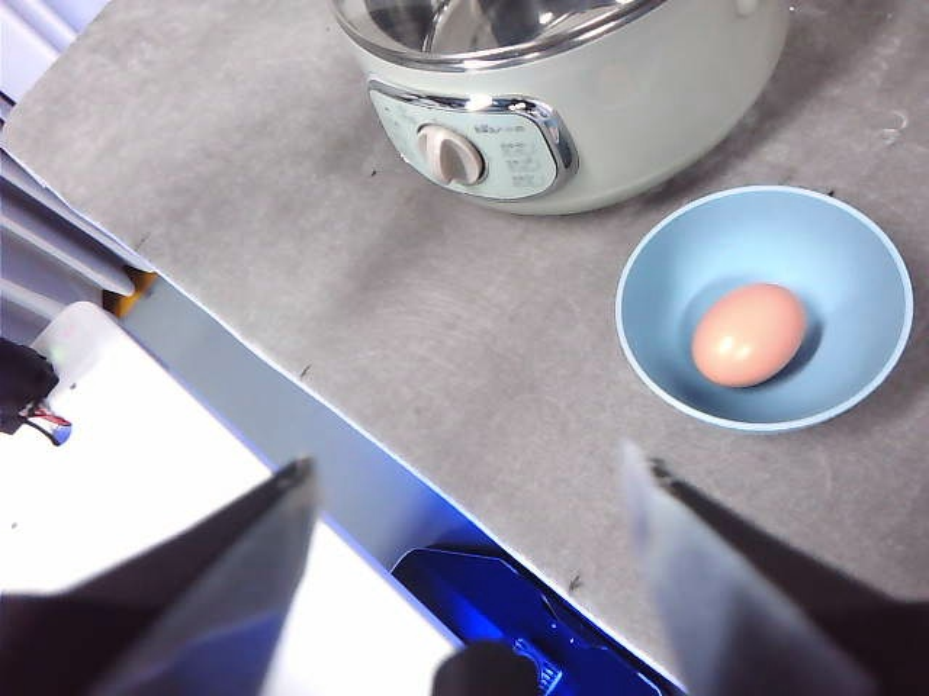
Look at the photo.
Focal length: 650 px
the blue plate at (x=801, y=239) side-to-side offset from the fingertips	0.159 m right
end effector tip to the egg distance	0.214 m
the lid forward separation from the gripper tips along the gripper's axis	0.321 m
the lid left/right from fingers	0.022 m left
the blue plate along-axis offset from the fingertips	0.202 m
